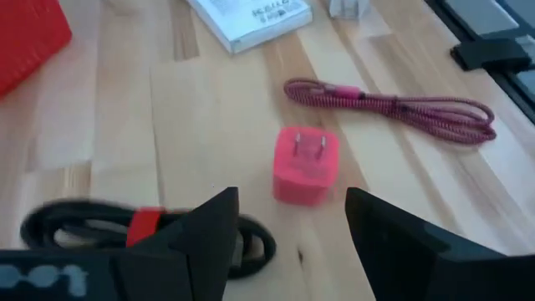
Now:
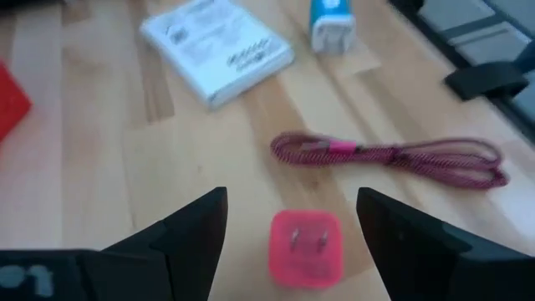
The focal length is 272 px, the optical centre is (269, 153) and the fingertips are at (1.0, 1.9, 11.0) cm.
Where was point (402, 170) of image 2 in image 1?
[400, 120]
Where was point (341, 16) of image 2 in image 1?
out of view
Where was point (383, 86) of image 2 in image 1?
[392, 50]
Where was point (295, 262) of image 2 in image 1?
[297, 164]
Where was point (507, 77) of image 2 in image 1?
[510, 52]
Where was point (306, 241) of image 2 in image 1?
[307, 150]
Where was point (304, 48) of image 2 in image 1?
[322, 11]
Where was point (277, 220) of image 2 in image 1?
[283, 133]
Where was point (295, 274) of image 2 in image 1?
[297, 174]
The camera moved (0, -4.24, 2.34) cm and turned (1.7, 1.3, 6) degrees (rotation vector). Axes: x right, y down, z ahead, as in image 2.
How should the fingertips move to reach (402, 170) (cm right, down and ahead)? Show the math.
Match in image 1: (400, 120)
Lens distortion: small
Corrected for the turn = (400, 120) rotated by (-1.7, -1.3, -6) degrees = (388, 115)
Shift in y = 115 - 170 = -55 px
Pixels from centre = 115 - 153 = -38 px
Depth = (focal length · move down - pixels from centre · move ahead) / shift = (272 · (-4.24) - (-38) · 2.34) / (-55) = (-1153.28 - (-88.92)) / (-55) = -1064.36 / (-55) = 19.4 cm
Right of the camera = (x - centre x) · depth / focal length = (402 - 269) · 19.4 / 272 = 9.5 cm
Down from the camera = (y - centre y) · depth / focal length = (170 - 153) · 19.4 / 272 = 1.2 cm
From the fingertips = (right, down, depth) - fingertips = (9.5, 1.2, 19.4) - (1.0, 1.9, 11.0) = (8.5, -0.7, 8.4) cm
Is that point where the fingertips would close? no
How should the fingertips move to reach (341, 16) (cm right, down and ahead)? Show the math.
Match in image 1: out of view, so can't triangulate
Depth ≈ 22.3 cm
Right of the camera = (x - centre x) · depth / focal length = (341 - 269) · 22.3 / 272 = 5.9 cm
Down from the camera = (y - centre y) · depth / focal length = (16 - 153) · 22.3 / 272 = -11.2 cm
From the fingertips = (right, down, depth) - fingertips = (5.9, -11.2, 22.3) - (1.0, 1.9, 11.0) = (4.9, -13.1, 11.3) cm
Is that point where the fingertips would close? no
